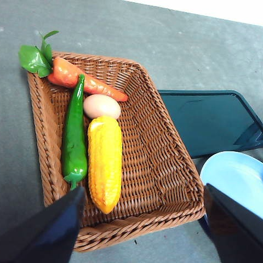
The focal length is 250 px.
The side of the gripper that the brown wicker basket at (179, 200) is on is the right.
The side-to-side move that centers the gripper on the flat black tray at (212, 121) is 14 cm right.
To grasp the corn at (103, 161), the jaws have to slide left.
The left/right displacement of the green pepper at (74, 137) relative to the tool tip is 10 cm left.
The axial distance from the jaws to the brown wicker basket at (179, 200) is 19 cm.
